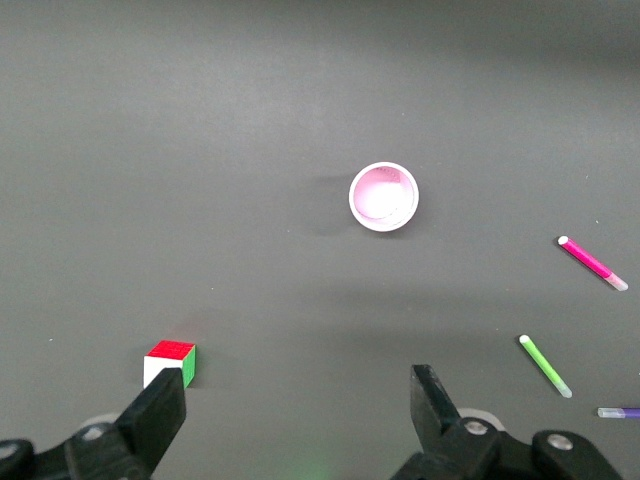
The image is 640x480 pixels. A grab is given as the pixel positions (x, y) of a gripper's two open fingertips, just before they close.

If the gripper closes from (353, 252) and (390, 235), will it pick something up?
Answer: No

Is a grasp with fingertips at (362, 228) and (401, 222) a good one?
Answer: No

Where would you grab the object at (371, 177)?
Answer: [[350, 172], [415, 177]]

